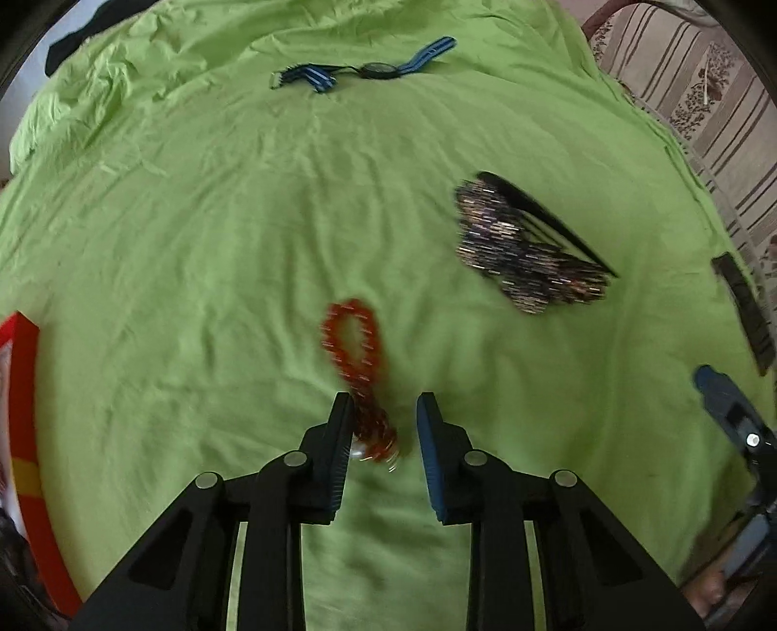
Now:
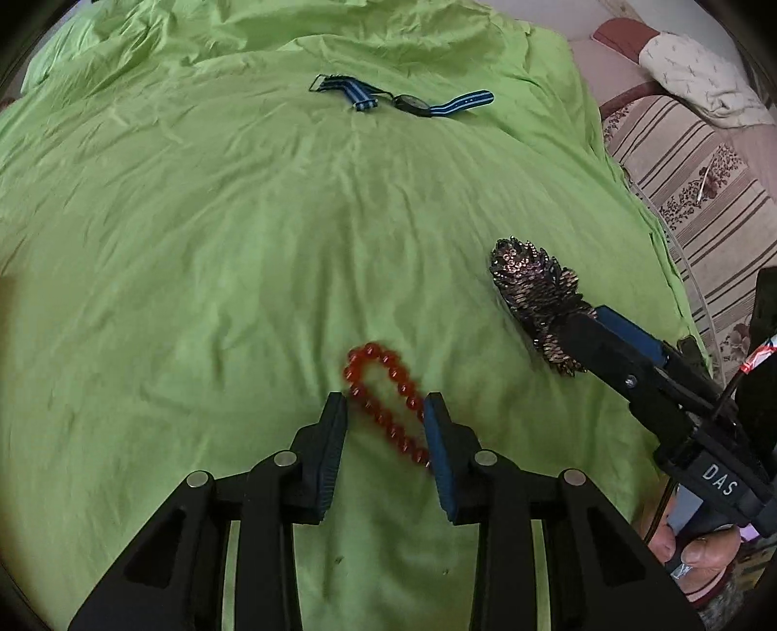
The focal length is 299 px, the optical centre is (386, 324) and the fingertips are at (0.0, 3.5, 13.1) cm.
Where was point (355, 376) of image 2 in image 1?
[328, 338]
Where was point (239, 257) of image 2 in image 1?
[217, 258]
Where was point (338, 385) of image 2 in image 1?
[312, 349]
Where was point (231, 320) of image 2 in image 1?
[215, 310]
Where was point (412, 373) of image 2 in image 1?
[384, 326]
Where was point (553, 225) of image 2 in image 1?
[545, 155]
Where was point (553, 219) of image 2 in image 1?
[544, 148]
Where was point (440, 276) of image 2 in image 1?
[408, 228]
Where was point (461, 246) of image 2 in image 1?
[432, 194]
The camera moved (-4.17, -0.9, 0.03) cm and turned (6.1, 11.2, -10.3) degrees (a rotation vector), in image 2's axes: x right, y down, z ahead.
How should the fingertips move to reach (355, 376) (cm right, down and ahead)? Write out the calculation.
In image 1: (328, 338)
Lens distortion: small
Without the rotation = (328, 338) rotated by (-6.1, -11.2, 10.3) degrees = (259, 355)
Disparity in x = 259 − 355 = -96 px
Pixels from centre = 259 − 386 = -127 px
Depth = (focal length × move right − pixels from centre × move ahead) / disparity = (299 × (-4.17) − (-127) × 0.03) / (-96) = (-1246.83 − (-3.81)) / (-96) = -1243.02 / (-96) = 12.9 cm
Right of the camera = (x − centre x) × depth / focal length = (355 − 386) × 12.9 / 299 = -1.3 cm
Down from the camera = (y − centre y) × depth / focal length = (376 − 324) × 12.9 / 299 = 2.2 cm
From the fingertips = (right, down, depth) − fingertips = (-1.3, 2.2, 12.9) − (0.0, 3.5, 13.1) = (-1.3, -1.3, -0.2) cm
Between the fingers? maybe
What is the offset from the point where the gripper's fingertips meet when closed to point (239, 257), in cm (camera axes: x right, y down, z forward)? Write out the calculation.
In image 1: (217, 258)
Lens distortion: too large to triangulate
Depth by eye ≈ 12.5 cm
Right of the camera ≈ -6.8 cm
Down from the camera ≈ -3.1 cm
From the fingertips = (right, down, depth) − fingertips = (-6.8, -3.1, 12.5) − (0.0, 3.5, 13.1) = (-6.8, -6.6, -0.6) cm
Between the fingers? no
